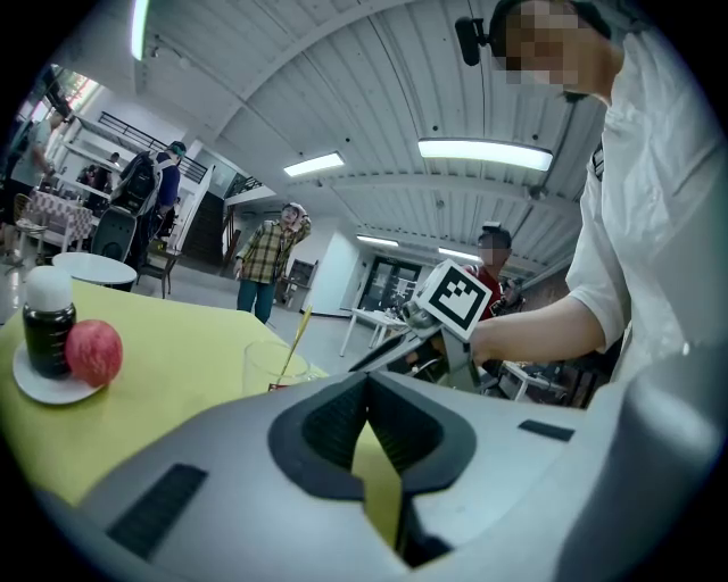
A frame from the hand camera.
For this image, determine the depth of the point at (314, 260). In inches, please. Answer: 141.4 in.
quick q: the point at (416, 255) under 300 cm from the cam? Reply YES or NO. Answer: NO.
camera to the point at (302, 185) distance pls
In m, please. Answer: 2.794 m.
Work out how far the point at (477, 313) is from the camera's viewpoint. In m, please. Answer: 0.161 m.
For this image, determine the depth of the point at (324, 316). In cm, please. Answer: 390.4 cm.
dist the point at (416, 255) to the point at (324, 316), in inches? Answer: 102.9 in.
